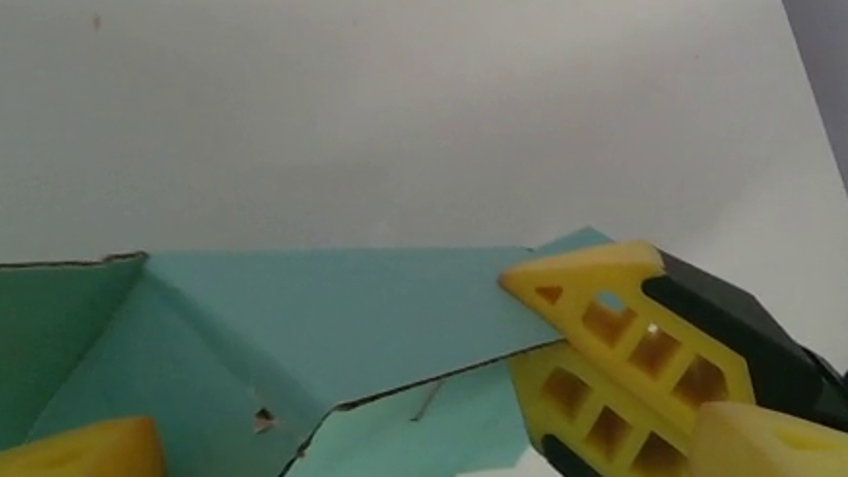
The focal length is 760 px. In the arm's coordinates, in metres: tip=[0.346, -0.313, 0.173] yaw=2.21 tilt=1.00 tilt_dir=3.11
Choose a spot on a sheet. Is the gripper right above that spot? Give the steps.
Sheet: pixel (350, 326)
Where the gripper would land: (6, 407)
Gap right in the picture ≈ 0.005 m
Gap up in the picture ≈ 0.016 m
Picture right, in the arm's axes = (cos(yaw), sin(yaw)) = (cos(2.21), sin(2.21)) = (-0.597, 0.803)
Picture up, in the arm's axes = (-sin(yaw), cos(yaw)) = (-0.803, -0.597)
Move = gap right × picture right + gap up × picture up = 0.005 × (-0.597, 0.803) + 0.016 × (-0.803, -0.597) = (-0.016, -0.006) m
Target = tip + move = (0.346, -0.313) + (-0.016, -0.006) = (0.330, -0.319) m
Distance to move = √((-0.016)² + (-0.006)²) = 0.017 m
Lined up (within 0.02 m)? 0.017 < 0.02, so yes
